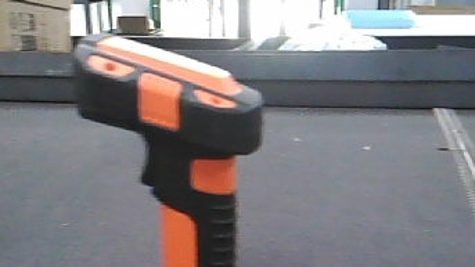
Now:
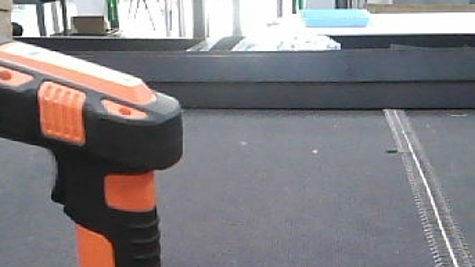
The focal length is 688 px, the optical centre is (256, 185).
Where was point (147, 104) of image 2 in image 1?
[234, 94]
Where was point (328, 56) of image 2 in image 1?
[379, 55]
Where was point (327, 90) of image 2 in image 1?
[377, 89]
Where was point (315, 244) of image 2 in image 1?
[371, 234]
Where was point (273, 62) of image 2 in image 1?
[325, 61]
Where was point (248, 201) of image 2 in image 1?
[304, 193]
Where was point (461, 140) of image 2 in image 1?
out of view
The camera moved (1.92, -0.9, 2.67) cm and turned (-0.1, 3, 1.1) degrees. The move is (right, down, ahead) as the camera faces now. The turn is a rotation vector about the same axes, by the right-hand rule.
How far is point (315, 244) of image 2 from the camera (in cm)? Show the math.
Same point in image 1: (371, 234)
Lens distortion: small
Without the rotation = (371, 234) rotated by (0.1, -3, -1.1) degrees = (335, 231)
Parallax in x = 335 - 315 = 20 px
Pixels from centre = 335 - 256 = 79 px
Depth = (focal length * move right - pixels from centre * move ahead) / parallax = (688 * 1.92 - 79 * 2.67) / 20 = (1320.96 - 210.93) / 20 = 1110.03 / 20 = 55.5 cm
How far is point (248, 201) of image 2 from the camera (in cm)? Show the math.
Same point in image 1: (304, 193)
Lens distortion: small
Without the rotation = (304, 193) rotated by (0.1, -3, -1.1) degrees = (268, 191)
Parallax in x = 268 - 248 = 20 px
Pixels from centre = 268 - 256 = 12 px
Depth = (focal length * move right - pixels from centre * move ahead) / parallax = (688 * 1.92 - 12 * 2.67) / 20 = (1320.96 - 32.04) / 20 = 1288.92 / 20 = 64.4 cm
